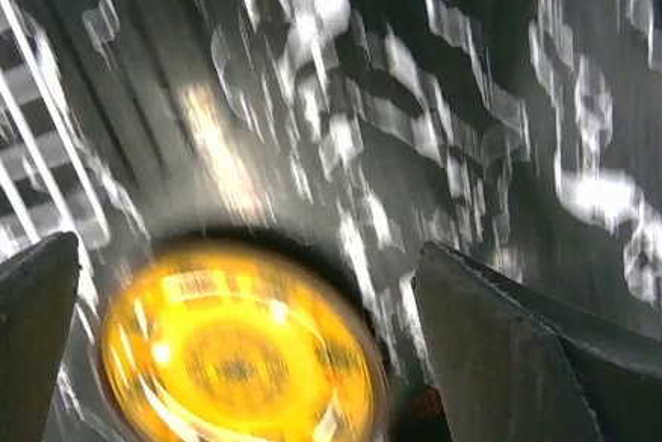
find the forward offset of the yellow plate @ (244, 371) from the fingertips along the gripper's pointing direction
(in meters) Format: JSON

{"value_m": 0.037}

